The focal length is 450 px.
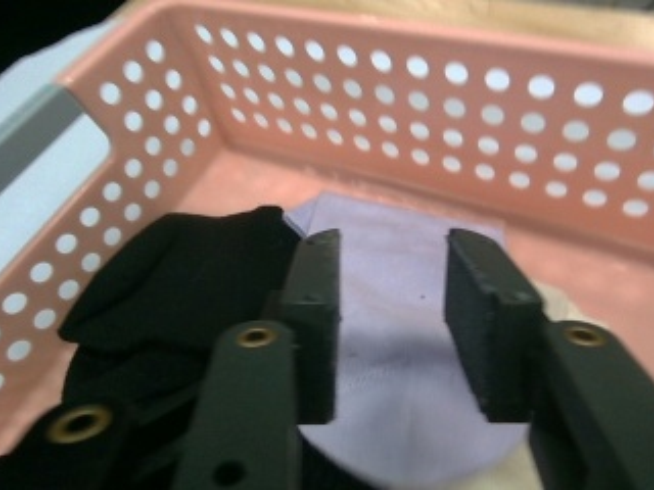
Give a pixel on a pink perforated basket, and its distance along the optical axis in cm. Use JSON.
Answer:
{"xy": [561, 131], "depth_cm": 15.4}

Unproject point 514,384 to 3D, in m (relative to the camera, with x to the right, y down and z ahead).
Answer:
(0.033, 0.025, 0.076)

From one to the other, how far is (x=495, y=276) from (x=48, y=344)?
0.642ft

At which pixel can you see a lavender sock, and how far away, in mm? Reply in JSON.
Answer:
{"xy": [391, 280], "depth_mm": 181}

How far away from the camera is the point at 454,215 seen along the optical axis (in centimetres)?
20.5

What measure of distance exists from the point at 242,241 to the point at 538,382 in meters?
0.161

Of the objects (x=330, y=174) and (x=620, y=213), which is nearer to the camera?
(x=620, y=213)

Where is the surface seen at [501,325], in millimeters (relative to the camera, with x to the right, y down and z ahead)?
(30, 14, 74)

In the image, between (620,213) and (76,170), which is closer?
(620,213)

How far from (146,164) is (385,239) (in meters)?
0.120

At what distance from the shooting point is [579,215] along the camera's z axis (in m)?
0.179

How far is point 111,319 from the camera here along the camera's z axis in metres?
0.202

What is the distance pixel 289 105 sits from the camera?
0.705 ft

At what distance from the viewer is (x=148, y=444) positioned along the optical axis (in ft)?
0.208

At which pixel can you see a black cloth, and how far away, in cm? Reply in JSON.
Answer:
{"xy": [172, 276], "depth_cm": 20.9}

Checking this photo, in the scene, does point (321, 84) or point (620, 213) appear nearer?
point (620, 213)

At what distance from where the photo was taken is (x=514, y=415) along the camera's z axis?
0.077 meters

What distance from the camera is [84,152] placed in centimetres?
29.4

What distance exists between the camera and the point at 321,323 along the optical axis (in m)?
0.075

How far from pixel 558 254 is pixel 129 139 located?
0.198 metres
